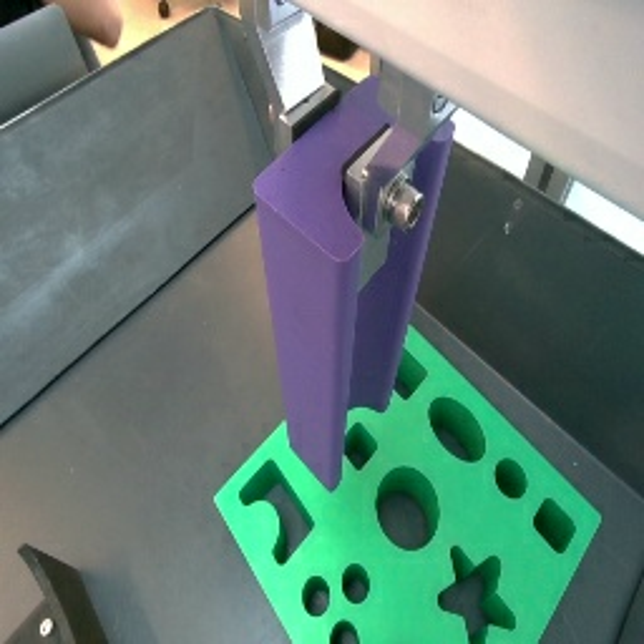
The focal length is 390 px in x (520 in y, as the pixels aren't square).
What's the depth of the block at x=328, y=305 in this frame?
11.7 centimeters.
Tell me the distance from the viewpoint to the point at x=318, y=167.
11.7 centimeters.
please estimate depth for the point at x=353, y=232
10.6 centimeters.
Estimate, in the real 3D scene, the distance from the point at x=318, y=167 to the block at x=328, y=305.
3.1 centimeters.
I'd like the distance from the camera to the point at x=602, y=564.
34.1 centimeters.
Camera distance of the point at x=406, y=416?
36.2 centimeters.
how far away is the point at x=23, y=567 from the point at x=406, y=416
37.7 centimeters.
